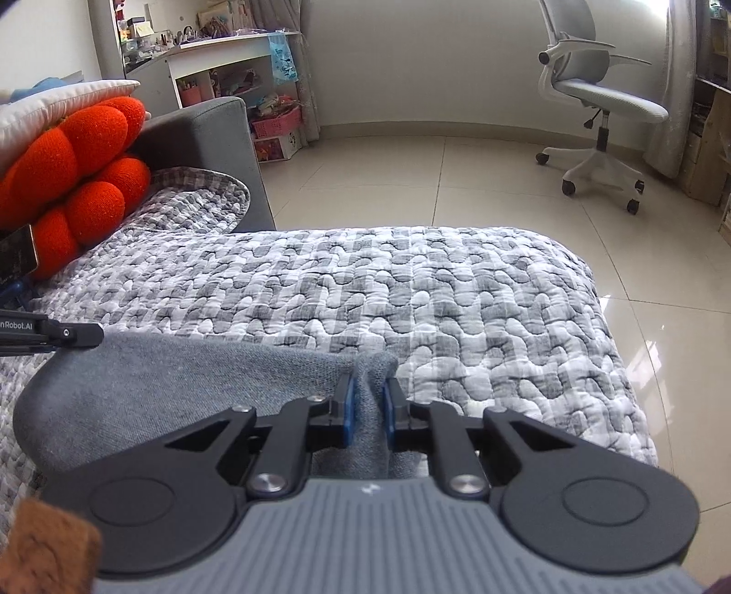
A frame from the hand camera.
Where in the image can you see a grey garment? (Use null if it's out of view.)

x=182, y=393

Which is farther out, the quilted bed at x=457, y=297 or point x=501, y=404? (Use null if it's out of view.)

quilted bed at x=457, y=297

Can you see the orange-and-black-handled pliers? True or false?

false

